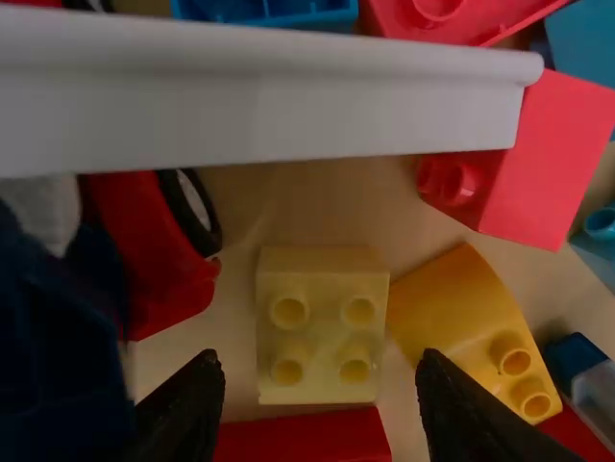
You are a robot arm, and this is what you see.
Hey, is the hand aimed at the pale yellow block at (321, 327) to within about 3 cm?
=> yes
